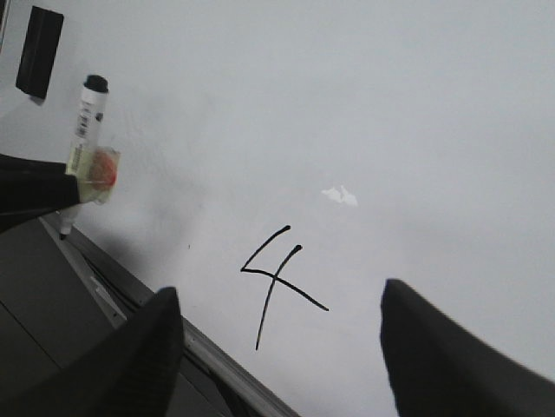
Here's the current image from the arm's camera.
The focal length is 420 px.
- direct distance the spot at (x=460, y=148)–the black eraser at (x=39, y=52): 58.9cm
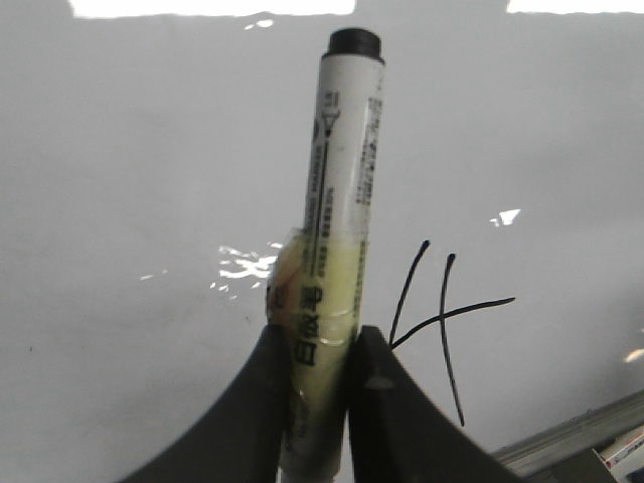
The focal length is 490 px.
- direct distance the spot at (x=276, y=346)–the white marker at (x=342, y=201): 3.4cm
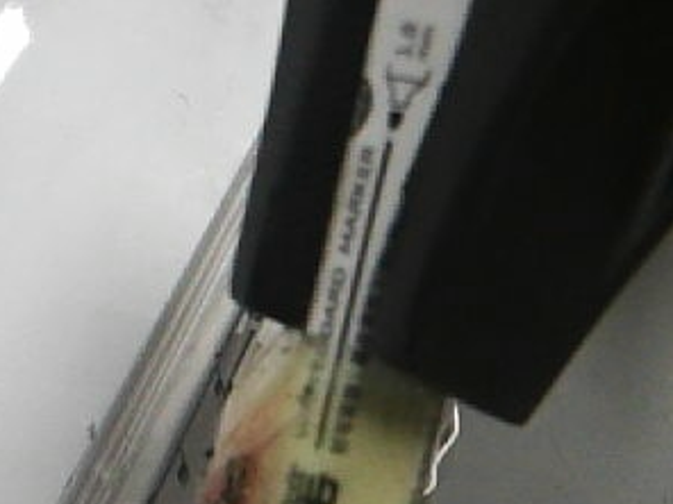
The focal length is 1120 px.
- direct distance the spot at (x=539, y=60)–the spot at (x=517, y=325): 2.5cm
